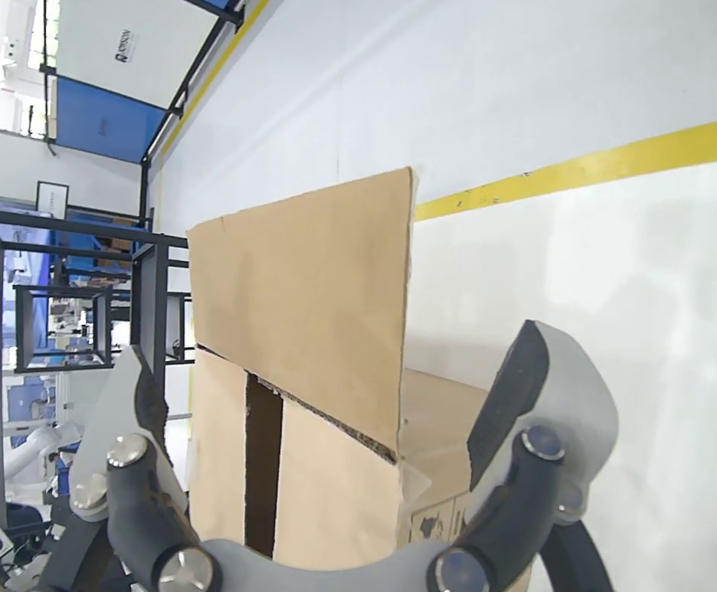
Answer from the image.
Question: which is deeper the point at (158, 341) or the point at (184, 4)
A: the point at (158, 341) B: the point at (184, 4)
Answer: B

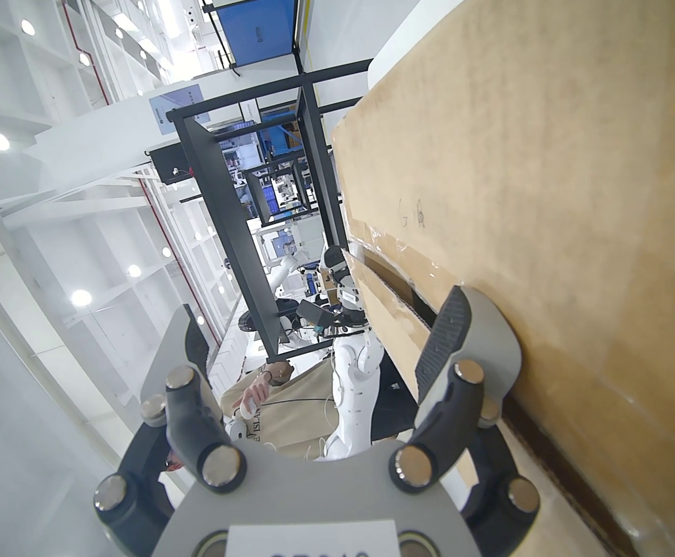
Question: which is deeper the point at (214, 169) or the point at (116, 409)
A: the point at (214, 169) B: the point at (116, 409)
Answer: B

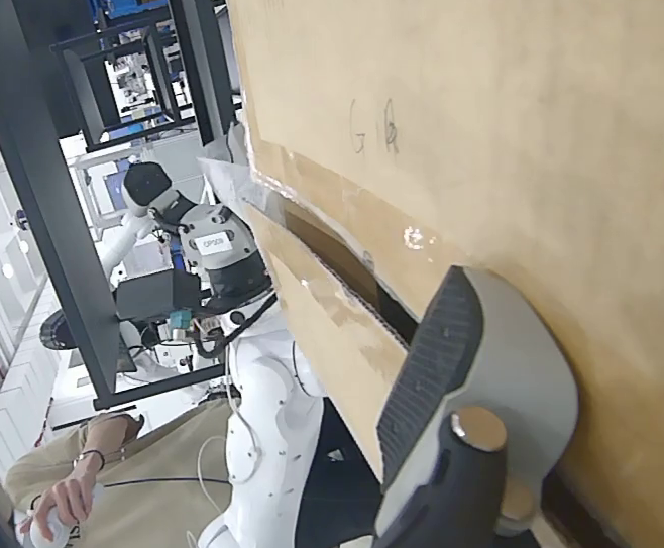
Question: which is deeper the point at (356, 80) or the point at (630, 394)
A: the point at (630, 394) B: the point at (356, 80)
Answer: B

